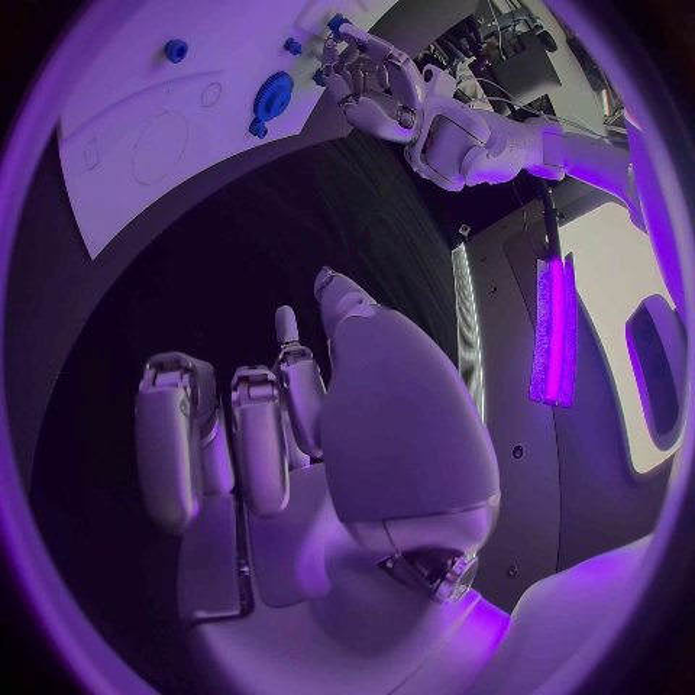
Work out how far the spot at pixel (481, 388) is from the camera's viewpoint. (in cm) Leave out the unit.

154.5

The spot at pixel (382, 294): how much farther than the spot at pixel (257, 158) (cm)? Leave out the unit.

79.7

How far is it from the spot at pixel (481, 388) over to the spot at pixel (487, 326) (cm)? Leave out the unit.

70.2

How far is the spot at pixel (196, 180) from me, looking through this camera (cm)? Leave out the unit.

19.2

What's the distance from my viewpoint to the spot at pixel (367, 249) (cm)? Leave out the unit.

107.5

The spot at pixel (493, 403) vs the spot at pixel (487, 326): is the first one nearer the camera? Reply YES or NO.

YES

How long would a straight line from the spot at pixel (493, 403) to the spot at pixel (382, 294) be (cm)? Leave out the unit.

132.6

